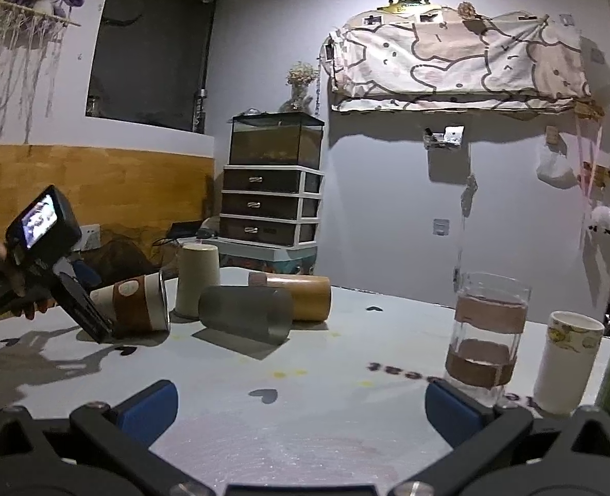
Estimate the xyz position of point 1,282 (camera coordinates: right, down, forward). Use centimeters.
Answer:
(-31.5, 2.6, 30.6)

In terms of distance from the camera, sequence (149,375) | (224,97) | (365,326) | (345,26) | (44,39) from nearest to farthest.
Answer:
(149,375), (365,326), (44,39), (345,26), (224,97)

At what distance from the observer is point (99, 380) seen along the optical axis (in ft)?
1.12

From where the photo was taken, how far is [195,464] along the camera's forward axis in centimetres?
23.8

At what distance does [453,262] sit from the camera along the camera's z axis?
1.28 meters

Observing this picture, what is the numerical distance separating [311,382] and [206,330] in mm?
193

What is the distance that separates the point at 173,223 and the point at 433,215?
101.5 cm

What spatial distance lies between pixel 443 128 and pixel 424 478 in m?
1.35

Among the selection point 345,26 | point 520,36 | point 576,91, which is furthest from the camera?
point 345,26

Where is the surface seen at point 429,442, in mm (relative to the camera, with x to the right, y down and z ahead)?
(107, 163, 283)

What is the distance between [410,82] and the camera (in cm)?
124.4

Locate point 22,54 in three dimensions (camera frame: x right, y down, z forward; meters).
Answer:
(-0.853, -0.622, 0.827)

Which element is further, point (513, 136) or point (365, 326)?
point (513, 136)

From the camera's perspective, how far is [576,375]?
29.6cm

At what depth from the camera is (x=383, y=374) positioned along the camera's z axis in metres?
0.42

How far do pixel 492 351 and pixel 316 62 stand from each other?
141.5 cm

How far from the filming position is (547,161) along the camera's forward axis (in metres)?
1.08

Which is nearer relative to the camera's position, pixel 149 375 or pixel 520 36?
pixel 149 375

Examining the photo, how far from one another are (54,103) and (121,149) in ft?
1.07

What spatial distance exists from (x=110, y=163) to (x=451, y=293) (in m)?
1.29

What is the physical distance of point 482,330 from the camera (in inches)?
13.19

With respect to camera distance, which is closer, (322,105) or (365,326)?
(365,326)

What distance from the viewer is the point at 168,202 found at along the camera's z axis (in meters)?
1.49
